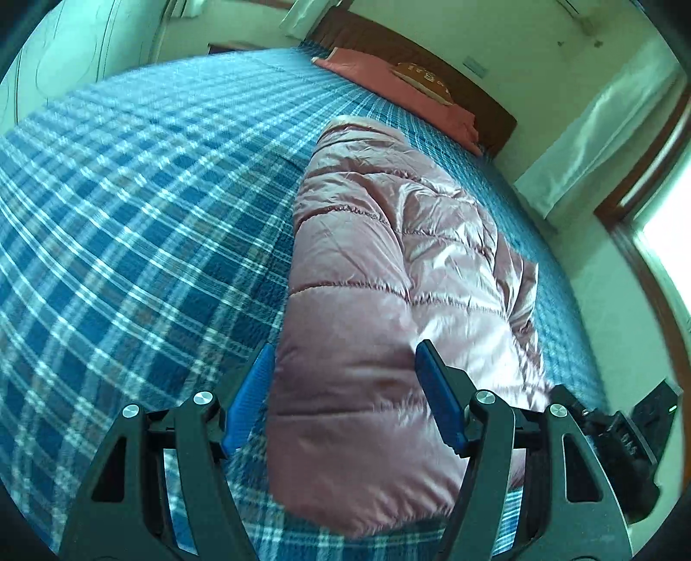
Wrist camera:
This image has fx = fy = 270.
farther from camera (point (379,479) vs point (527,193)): point (527,193)
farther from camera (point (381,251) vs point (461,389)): point (381,251)
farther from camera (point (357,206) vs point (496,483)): point (357,206)
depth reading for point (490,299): 172 millimetres
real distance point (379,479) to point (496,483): 60 millimetres
